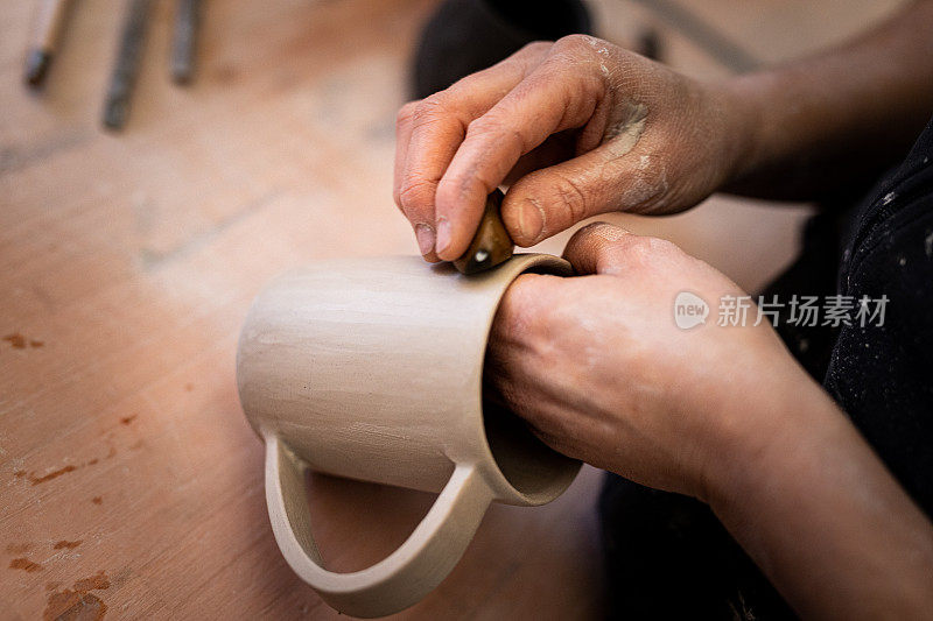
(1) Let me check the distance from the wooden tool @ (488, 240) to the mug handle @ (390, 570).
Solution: 11.3 cm.
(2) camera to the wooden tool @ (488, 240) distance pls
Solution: 30.7 cm.
